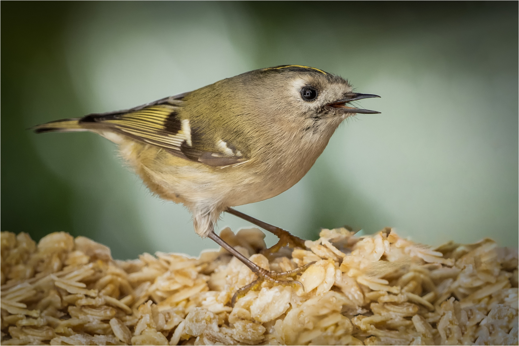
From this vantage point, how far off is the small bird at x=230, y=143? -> The depth is 12 cm.
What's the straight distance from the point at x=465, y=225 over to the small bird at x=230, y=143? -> Close to 6 cm.
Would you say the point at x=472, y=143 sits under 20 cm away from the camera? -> Yes.
